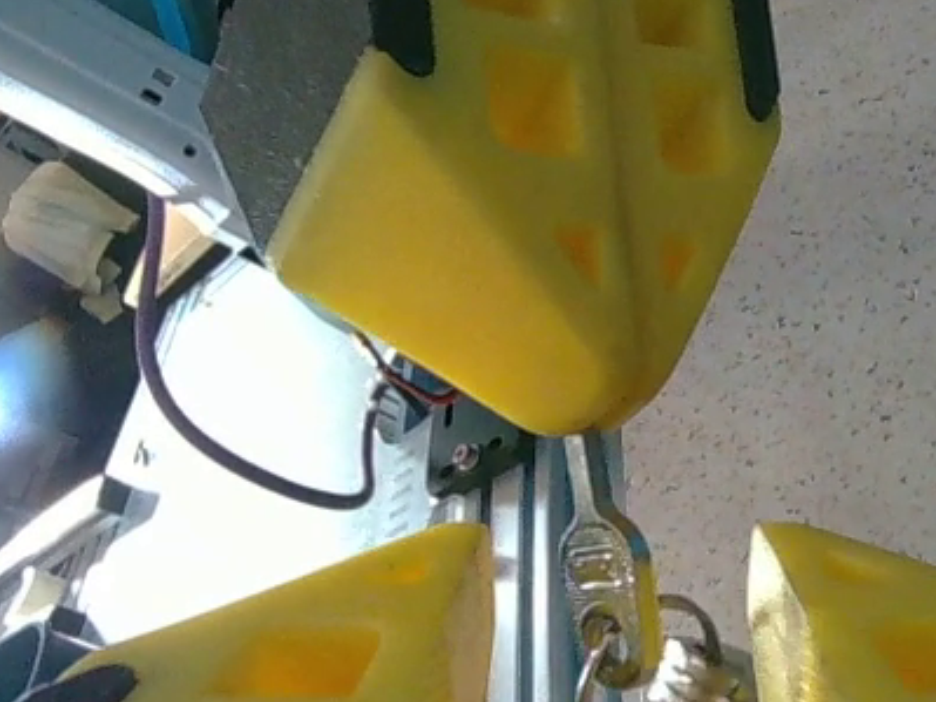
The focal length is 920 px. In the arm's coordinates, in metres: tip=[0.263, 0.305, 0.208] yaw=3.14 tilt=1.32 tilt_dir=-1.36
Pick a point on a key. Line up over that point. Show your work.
Key: pixel (608, 543)
Going straight down, the gripper lands at: (625, 572)
Offset right in the picture ≈ -0.001 m
Offset up in the picture ≈ 0.003 m
Picture right, in the arm's axes = (cos(yaw), sin(yaw)) = (cos(3.14), sin(3.14)) = (-1.000, 0.002)
Picture up, in the arm's axes = (-sin(yaw), cos(yaw)) = (-0.002, -1.000)
Move = offset right × picture right + offset up × picture up = -0.001 × (-1.000, 0.002) + 0.003 × (-0.002, -1.000) = (0.001, -0.003) m
Goal = tip + move = (0.263, 0.305) + (0.001, -0.003) = (0.264, 0.302) m
Distance to move = √(0.001² + (-0.003)²) = 0.003 m
Lined up already (within 0.02 m)? 0.003 < 0.02, so yes
